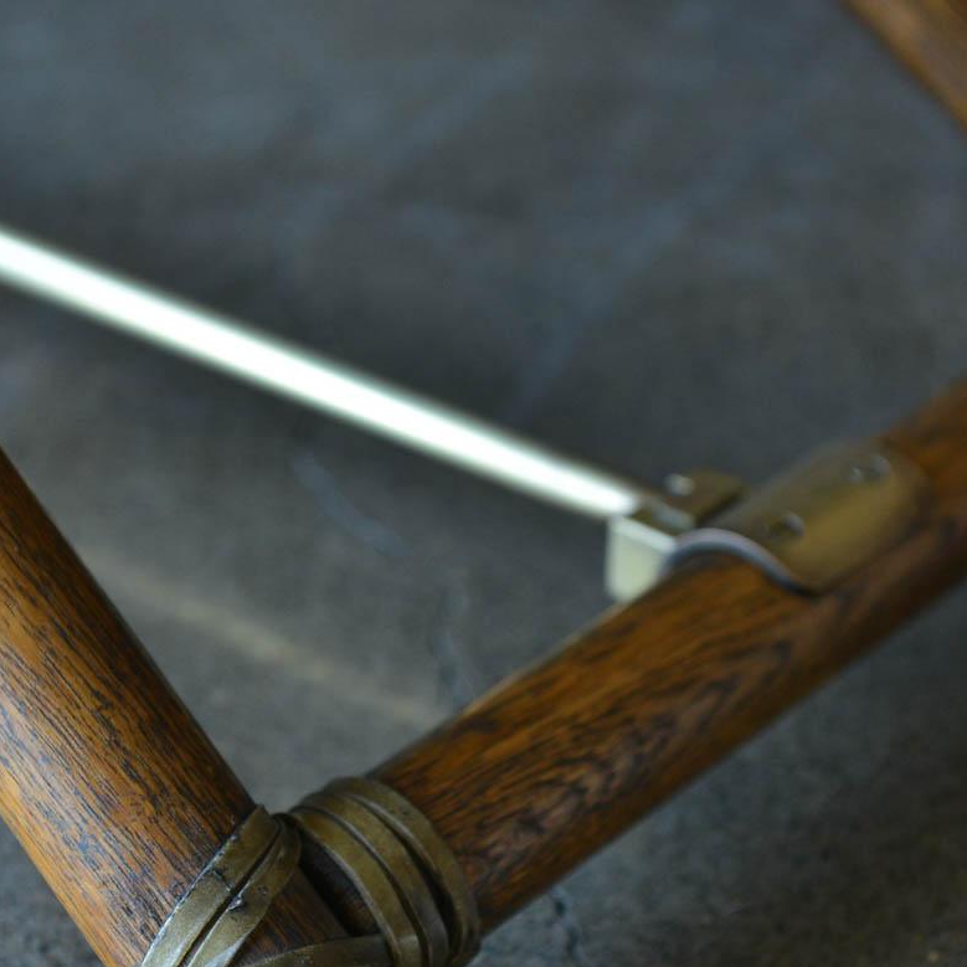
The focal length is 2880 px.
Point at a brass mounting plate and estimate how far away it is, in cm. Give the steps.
Pixel: (819, 517)
Edges: (670, 562), (926, 483)
Span in pixels = sqrt((926 - 670)^2 + (562 - 483)^2) = 268 px
True span: about 6.3 cm
Distance = focal length * true span / span in pixels = 2880 * 6.3 / 268 = 67.7 cm
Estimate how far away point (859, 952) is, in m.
0.67
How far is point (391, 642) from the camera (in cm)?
76.3
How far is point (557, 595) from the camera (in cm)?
78.3
